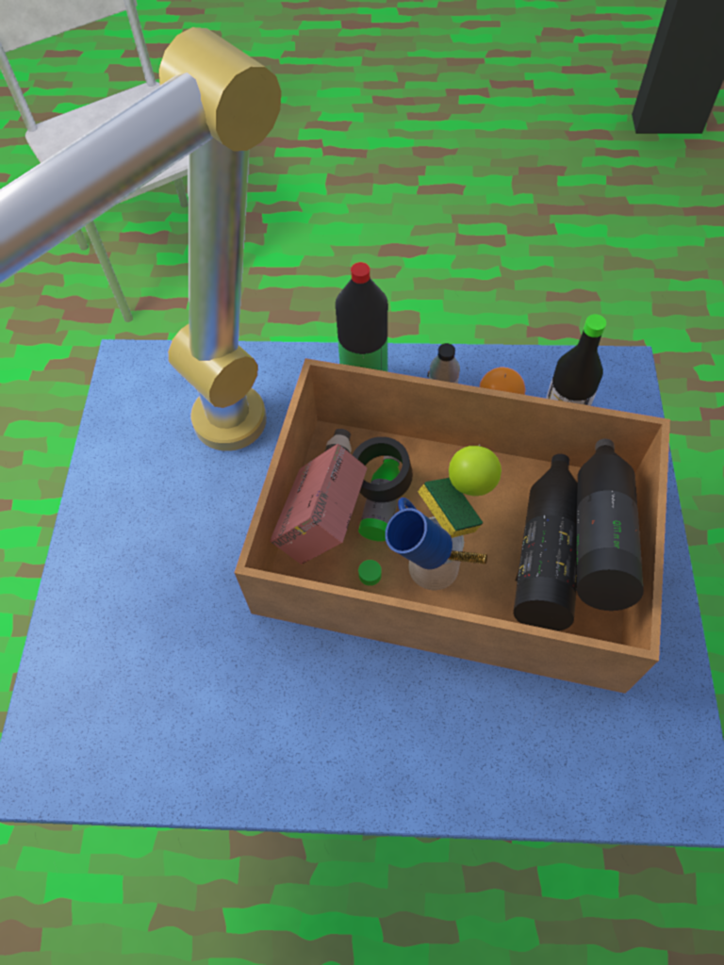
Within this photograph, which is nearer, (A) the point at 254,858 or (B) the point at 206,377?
(B) the point at 206,377

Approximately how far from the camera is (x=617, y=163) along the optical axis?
2858 mm

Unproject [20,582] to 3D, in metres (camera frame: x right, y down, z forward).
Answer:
(-0.907, 0.267, 2.105)

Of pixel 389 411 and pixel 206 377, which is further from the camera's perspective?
pixel 389 411

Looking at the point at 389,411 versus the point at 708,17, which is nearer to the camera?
the point at 389,411

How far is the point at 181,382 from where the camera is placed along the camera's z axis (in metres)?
1.529

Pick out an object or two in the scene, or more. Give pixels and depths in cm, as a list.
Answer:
- bottle (379,510): 131.8 cm

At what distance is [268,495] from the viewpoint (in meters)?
1.211

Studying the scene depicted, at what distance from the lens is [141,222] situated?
2766 mm

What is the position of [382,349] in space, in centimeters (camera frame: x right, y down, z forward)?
(3.5, -23.0, 136.9)

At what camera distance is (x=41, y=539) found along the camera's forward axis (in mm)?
2167

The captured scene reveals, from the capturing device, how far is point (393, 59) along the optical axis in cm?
319.3

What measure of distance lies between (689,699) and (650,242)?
6.246ft

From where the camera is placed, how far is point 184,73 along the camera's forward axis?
37.32 inches

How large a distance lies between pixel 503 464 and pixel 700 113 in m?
2.159

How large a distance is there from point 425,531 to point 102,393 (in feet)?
2.462

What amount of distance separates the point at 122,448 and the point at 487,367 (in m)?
0.706

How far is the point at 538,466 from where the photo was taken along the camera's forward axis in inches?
55.70
